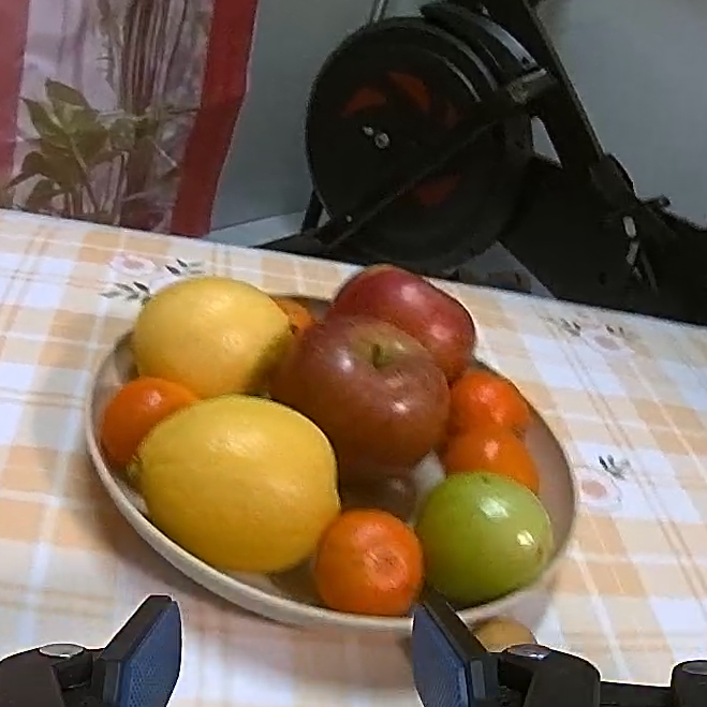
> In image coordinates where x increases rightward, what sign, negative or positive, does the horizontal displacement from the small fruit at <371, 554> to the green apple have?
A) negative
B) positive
B) positive
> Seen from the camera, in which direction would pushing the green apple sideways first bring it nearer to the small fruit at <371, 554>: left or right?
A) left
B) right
A) left
